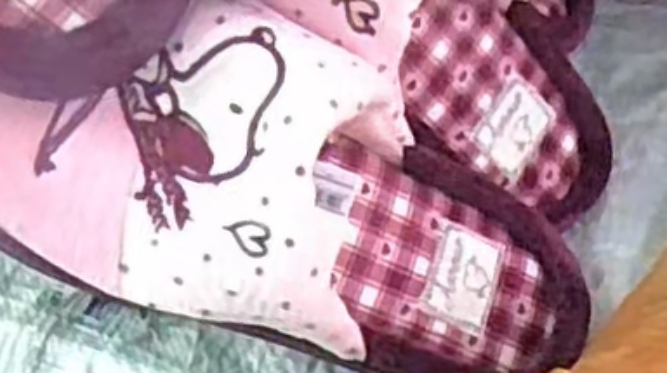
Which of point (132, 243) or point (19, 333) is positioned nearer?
point (132, 243)

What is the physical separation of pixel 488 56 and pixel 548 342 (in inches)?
4.28

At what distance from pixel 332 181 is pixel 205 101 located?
2.26 inches

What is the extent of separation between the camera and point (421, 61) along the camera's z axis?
0.392m

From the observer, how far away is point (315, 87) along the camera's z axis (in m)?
0.302

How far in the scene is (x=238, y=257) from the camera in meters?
0.309

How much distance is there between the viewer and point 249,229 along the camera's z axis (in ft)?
1.001

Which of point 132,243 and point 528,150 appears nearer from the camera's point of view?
point 132,243

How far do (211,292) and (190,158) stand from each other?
4.0cm

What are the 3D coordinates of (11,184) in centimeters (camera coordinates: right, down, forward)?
(-9.1, -0.1, 31.3)

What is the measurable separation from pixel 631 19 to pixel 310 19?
0.682 feet

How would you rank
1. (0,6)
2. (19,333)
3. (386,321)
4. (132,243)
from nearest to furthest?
1. (0,6)
2. (132,243)
3. (386,321)
4. (19,333)

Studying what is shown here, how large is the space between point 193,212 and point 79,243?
0.036 m

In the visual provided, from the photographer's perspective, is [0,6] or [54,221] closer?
[0,6]

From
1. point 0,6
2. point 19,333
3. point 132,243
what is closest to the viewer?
point 0,6

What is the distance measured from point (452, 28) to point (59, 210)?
161 mm

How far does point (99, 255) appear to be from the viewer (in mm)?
317

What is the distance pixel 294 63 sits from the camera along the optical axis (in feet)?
0.999

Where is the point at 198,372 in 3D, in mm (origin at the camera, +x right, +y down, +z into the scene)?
(-48, 66, 390)

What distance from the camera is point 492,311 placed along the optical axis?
370 millimetres

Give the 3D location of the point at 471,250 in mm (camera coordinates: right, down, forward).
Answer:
(48, 22, 374)

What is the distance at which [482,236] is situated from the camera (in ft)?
1.239

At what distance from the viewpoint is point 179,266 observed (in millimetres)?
316
